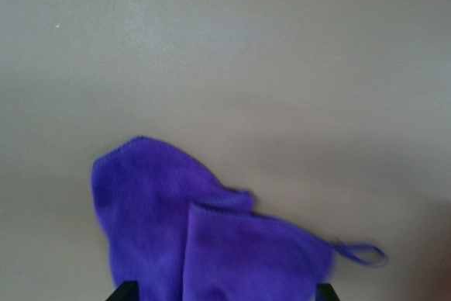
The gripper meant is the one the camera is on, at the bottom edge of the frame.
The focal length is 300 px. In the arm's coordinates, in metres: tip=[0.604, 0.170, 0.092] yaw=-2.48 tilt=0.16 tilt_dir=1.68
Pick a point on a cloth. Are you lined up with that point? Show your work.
Cloth: pixel (217, 255)
Going straight down, the gripper lands at: (244, 226)
Offset right in the image ≈ -0.023 m
Offset up in the image ≈ -0.026 m
Image right, in the arm's axes = (cos(yaw), sin(yaw)) = (cos(-2.48), sin(-2.48)) = (-0.789, -0.614)
Image up, in the arm's axes = (-sin(yaw), cos(yaw)) = (0.614, -0.789)
Move = offset right × image right + offset up × image up = -0.023 × (-0.789, -0.614) + (-0.026) × (0.614, -0.789) = (0.002, 0.035) m
New position = tip + move = (0.604, 0.170) + (0.002, 0.035) = (0.606, 0.205) m
Distance to move = √(0.002² + 0.035²) = 0.035 m
Lined up (within 0.02 m)? 0.035 ≥ 0.02, so no
